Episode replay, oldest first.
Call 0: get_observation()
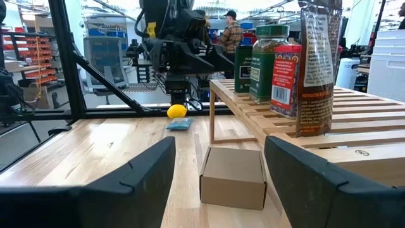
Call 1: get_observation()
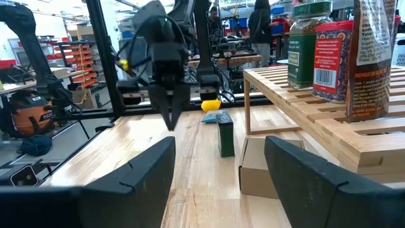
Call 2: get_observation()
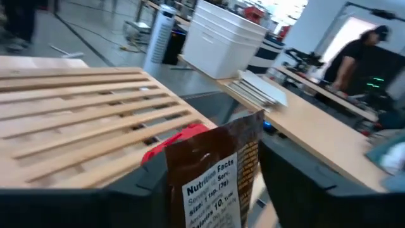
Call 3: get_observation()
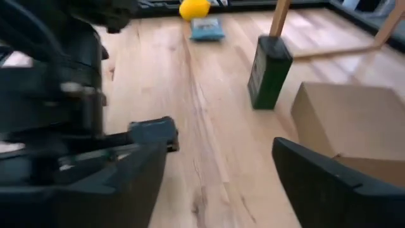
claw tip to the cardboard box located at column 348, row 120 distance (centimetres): 16.1
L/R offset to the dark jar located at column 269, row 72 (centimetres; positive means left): -6.6
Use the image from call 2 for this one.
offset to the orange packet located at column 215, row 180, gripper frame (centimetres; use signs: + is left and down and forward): 0.4, 0.9, -1.4
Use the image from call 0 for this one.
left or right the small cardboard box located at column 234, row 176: right
